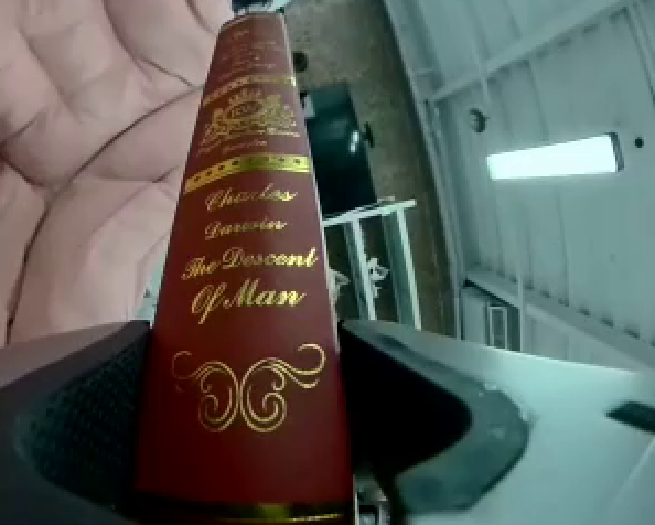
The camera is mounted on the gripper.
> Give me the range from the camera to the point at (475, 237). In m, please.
about 3.714 m
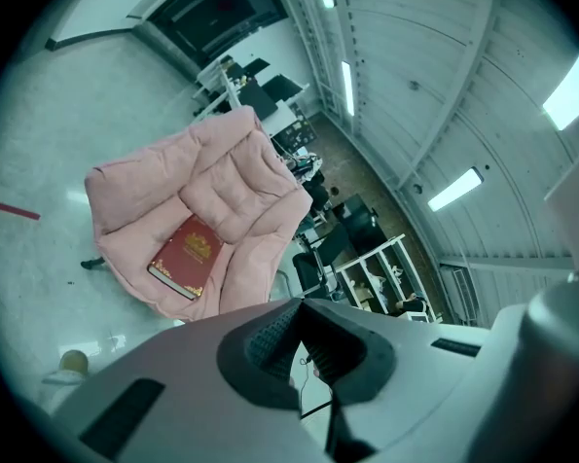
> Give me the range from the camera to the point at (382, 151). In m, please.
about 2.836 m
